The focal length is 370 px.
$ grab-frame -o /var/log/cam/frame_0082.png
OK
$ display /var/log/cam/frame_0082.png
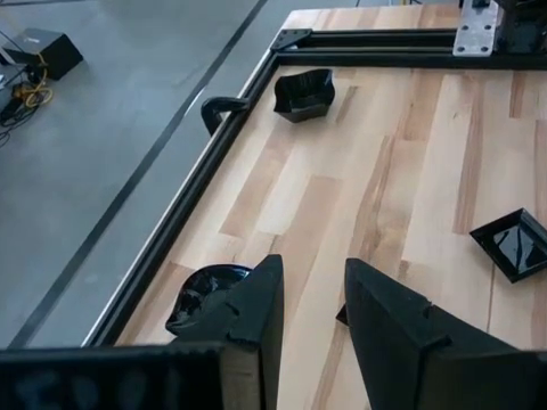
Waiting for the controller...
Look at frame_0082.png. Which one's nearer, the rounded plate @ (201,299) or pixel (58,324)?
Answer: the rounded plate @ (201,299)
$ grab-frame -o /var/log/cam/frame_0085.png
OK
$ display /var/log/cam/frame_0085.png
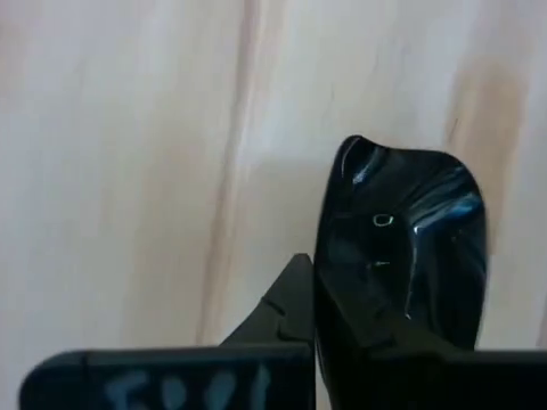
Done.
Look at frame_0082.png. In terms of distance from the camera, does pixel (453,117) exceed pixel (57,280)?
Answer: no
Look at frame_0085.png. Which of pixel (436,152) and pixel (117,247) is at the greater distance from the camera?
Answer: pixel (436,152)
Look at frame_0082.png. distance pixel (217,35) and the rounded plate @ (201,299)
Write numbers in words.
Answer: two hundred fifty-six centimetres
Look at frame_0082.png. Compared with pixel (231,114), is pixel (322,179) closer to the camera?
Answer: yes
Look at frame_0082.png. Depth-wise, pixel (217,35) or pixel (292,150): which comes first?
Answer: pixel (292,150)
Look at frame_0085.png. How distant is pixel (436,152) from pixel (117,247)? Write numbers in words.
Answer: fourteen centimetres
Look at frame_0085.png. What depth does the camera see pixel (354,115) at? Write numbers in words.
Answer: sixteen centimetres
